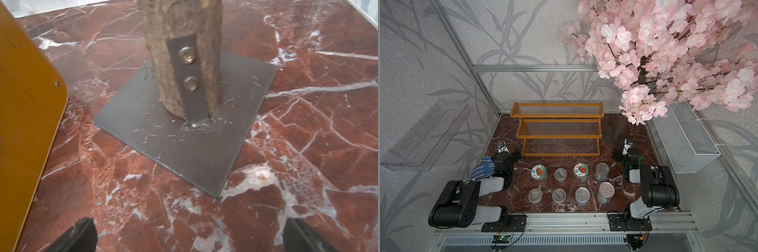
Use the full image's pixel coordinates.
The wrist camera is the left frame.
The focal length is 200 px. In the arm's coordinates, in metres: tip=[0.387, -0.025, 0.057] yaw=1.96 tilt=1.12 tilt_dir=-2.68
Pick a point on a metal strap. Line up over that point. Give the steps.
Metal strap: pixel (192, 100)
Going straight down, the gripper lands at: (200, 240)
Gap right in the picture ≈ -0.002 m
Gap up in the picture ≈ 0.090 m
Picture right, in the arm's axes = (cos(yaw), sin(yaw)) = (cos(1.96), sin(1.96)) = (-0.379, 0.925)
Picture up, in the arm's axes = (-sin(yaw), cos(yaw)) = (-0.925, -0.379)
Move = gap right × picture right + gap up × picture up = -0.002 × (-0.379, 0.925) + 0.090 × (-0.925, -0.379) = (-0.082, -0.036) m
Target = tip + move = (0.387, -0.025) + (-0.082, -0.036) = (0.305, -0.061) m
Length of the move = √((-0.082)² + (-0.036)²) = 0.090 m
Already lined up (within 0.02 m)? 0.090 ≥ 0.02, so no
